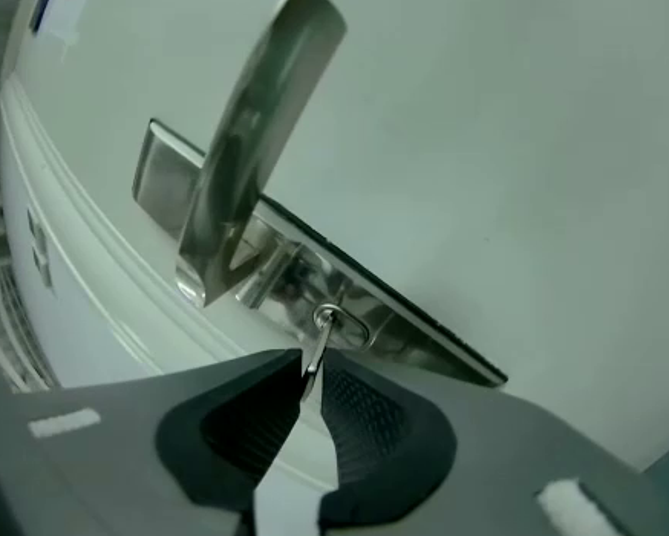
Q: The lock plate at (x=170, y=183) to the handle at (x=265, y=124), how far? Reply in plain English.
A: roughly 120 millimeters
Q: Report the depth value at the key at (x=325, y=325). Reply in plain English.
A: Approximately 149 millimeters.
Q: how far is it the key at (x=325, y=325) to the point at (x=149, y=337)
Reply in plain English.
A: About 196 millimeters.
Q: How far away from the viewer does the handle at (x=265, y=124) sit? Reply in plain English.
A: Close to 56 millimeters.
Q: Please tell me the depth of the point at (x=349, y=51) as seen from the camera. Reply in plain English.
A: It's 86 millimeters away.
